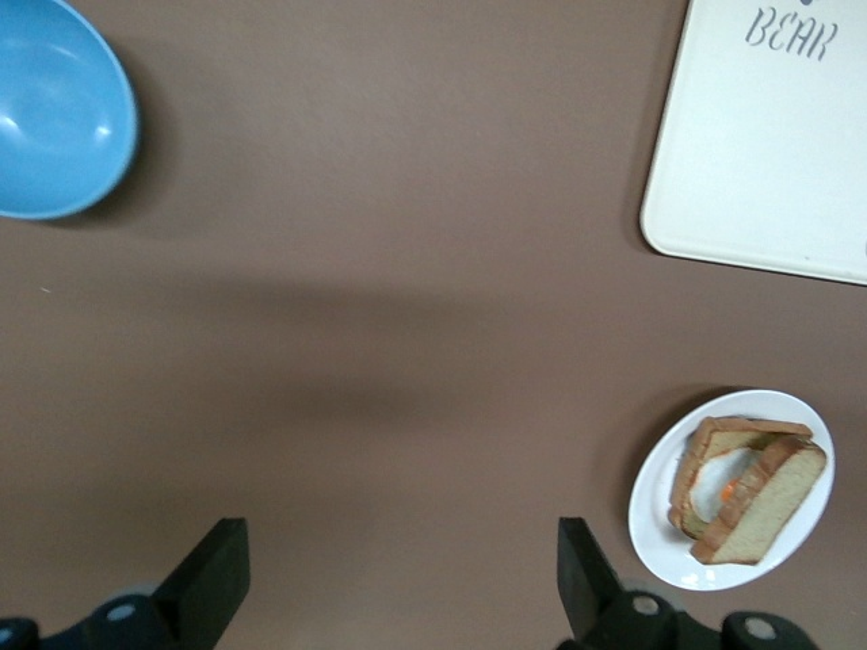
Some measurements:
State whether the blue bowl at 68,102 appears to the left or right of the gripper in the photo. left
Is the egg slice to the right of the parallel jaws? yes
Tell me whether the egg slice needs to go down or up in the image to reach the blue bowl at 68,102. up
